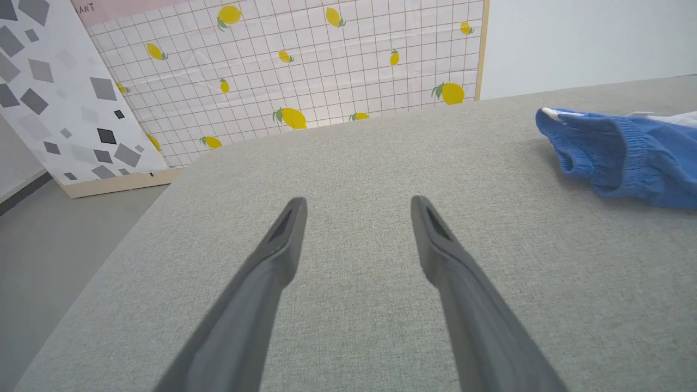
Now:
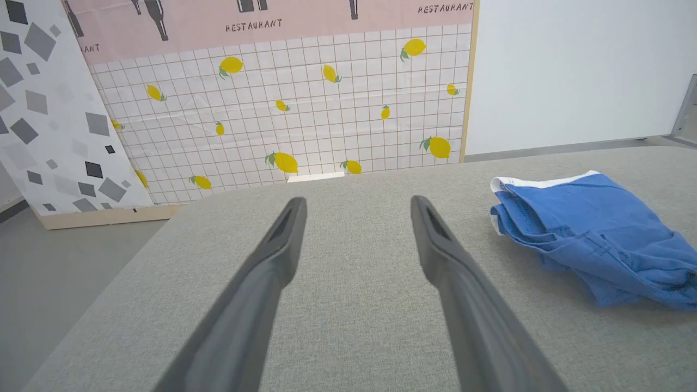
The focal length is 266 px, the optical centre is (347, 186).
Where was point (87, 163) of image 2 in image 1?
[99, 130]
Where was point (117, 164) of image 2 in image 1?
[128, 129]
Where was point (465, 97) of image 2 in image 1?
[480, 36]
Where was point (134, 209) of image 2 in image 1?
[150, 173]
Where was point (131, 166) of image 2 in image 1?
[142, 130]
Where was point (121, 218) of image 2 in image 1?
[139, 183]
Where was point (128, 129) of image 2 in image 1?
[134, 92]
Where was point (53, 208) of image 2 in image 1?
[74, 177]
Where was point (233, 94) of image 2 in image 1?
[234, 47]
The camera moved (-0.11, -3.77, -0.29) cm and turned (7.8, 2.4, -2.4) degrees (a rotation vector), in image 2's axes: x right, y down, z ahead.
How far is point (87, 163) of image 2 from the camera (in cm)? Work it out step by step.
Match in image 1: (99, 130)
Lens distortion: too large to triangulate
Depth by eye ≈ 99.0 cm
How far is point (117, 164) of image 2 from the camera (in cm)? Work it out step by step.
Match in image 1: (128, 129)
Lens distortion: too large to triangulate
Depth by eye ≈ 99.5 cm
